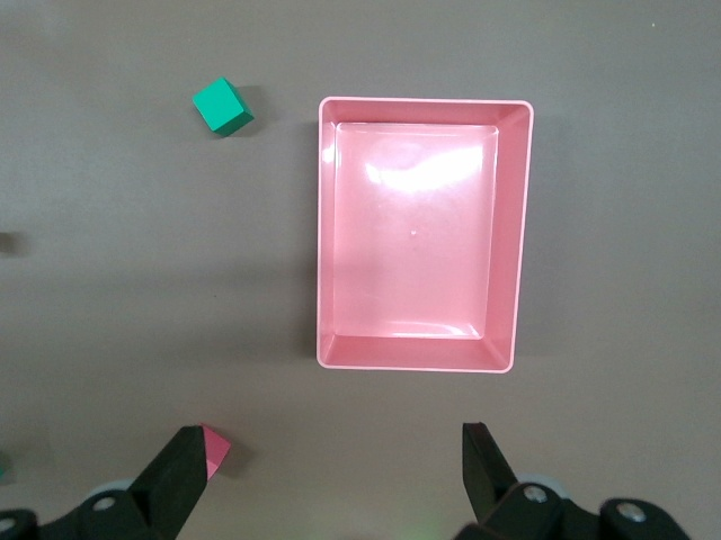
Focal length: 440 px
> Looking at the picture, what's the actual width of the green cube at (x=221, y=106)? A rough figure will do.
Roughly 0.06 m
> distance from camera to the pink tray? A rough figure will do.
Roughly 0.59 m
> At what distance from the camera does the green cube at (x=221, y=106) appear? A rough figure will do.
Roughly 0.54 m
